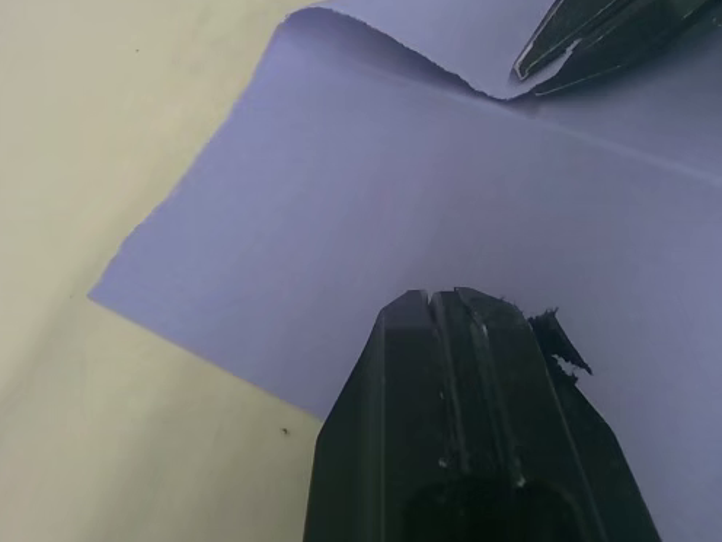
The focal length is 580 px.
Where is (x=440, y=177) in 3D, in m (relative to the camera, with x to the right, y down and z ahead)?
(0.016, -0.018, 0.111)

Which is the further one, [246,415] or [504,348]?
[246,415]

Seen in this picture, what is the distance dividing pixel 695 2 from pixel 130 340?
4.49 inches

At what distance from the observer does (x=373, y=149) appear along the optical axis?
11.6 centimetres

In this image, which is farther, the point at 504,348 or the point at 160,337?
the point at 160,337

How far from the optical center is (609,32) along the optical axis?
0.322 feet

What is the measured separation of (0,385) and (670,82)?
141 millimetres

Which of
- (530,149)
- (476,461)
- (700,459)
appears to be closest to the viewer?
(476,461)

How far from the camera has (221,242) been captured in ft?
0.358

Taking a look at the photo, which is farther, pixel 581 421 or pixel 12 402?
pixel 12 402

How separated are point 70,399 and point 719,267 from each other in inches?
4.42

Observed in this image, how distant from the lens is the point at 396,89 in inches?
4.76

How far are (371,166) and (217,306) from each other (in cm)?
4.0

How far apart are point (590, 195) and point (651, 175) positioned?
0.012 metres

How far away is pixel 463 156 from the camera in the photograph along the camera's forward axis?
0.112 m

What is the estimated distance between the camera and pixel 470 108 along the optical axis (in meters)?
0.116

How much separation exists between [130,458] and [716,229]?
106 millimetres

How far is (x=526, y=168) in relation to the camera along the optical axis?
0.109 meters

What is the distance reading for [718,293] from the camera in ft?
0.297

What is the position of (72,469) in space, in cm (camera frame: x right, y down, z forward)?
(-4.6, 3.2, 9.5)

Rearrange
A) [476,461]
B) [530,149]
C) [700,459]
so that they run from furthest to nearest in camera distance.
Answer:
[530,149], [700,459], [476,461]

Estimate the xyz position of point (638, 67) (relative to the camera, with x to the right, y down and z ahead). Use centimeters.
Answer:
(5.6, -4.1, 11.0)

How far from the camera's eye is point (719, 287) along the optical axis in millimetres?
91
